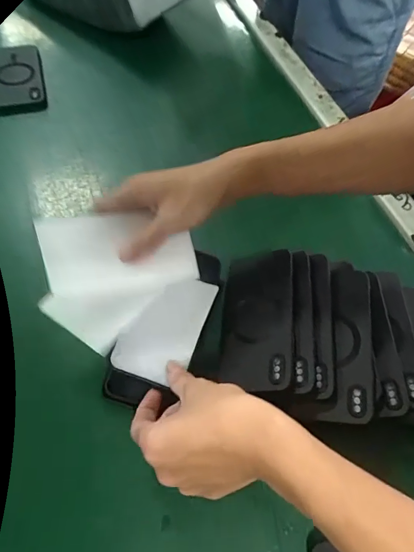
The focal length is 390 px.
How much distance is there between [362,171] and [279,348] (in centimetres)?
16.8

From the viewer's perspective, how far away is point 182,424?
0.868 feet

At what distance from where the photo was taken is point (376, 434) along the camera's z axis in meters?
0.362

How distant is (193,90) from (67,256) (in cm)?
58.4

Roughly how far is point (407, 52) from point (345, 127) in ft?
3.336

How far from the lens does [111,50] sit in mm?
653

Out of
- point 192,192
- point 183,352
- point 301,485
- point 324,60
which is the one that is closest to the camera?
point 301,485

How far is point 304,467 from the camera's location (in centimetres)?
21.8

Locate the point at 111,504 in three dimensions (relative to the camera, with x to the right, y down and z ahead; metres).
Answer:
(-0.080, 0.191, 0.329)

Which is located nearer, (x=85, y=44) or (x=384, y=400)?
(x=384, y=400)

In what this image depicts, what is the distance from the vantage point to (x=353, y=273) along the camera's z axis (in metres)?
0.384

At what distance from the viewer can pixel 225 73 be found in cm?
84.4

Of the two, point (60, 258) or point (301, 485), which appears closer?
point (301, 485)

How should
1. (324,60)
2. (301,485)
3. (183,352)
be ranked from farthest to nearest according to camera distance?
(324,60) → (183,352) → (301,485)

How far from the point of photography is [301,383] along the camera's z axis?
0.330 meters

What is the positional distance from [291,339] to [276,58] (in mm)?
545

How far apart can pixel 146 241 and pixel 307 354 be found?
0.570 feet

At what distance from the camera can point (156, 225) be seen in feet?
1.099

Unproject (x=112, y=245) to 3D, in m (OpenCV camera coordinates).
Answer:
(-0.081, -0.026, 0.336)

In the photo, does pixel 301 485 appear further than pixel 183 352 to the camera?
No

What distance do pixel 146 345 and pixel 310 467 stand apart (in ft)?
0.584

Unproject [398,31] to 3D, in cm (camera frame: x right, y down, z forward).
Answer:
(34.1, -43.5, 67.7)

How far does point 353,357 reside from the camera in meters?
0.342
